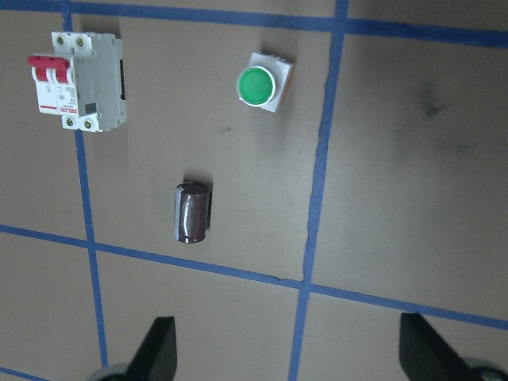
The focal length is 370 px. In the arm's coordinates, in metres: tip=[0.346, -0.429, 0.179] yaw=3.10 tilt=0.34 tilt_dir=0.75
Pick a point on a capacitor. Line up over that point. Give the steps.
Capacitor: pixel (193, 194)
Where the gripper would land: (318, 190)
Offset right in the picture ≈ -0.109 m
Offset up in the picture ≈ -0.004 m
Picture right, in the arm's axes = (cos(yaw), sin(yaw)) = (cos(3.10), sin(3.10)) = (-0.999, 0.042)
Picture up, in the arm's axes = (-sin(yaw), cos(yaw)) = (-0.042, -0.999)
Move = offset right × picture right + offset up × picture up = -0.109 × (-0.999, 0.042) + (-0.004) × (-0.042, -0.999) = (0.109, -0.001) m
Target = tip + move = (0.346, -0.429) + (0.109, -0.001) = (0.455, -0.430) m
Length of the move = √(0.109² + (-0.001)²) = 0.109 m
Lined up already (within 0.02 m)? 0.109 ≥ 0.02, so no
